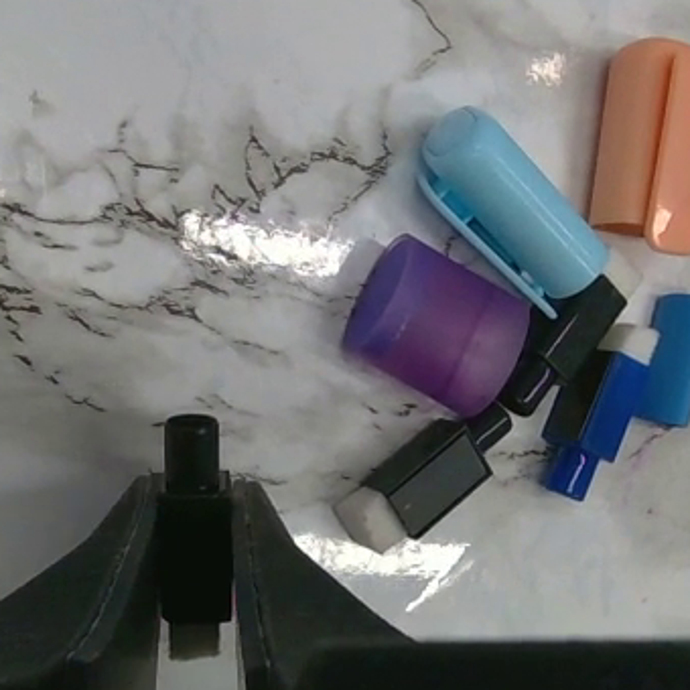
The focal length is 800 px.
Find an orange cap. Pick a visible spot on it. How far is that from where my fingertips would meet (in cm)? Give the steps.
Where the fingertips would meet: pixel (200, 501), depth ≈ 14.9 cm
Orange cap: pixel (664, 102), depth ≈ 16.2 cm
Ahead = object depth - fingertip depth = 16.2 - 14.9 = 1.3 cm
Right of the fingertips ≈ 9.5 cm
Down from the fingertips ≈ -8.0 cm
Straight-line distance = √(ahead² + right² + down²) = √(1.3² + 9.5² + (-8.0)²) = 12.5 cm
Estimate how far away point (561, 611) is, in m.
0.19
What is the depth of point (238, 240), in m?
0.15
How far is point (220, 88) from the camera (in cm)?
14.8
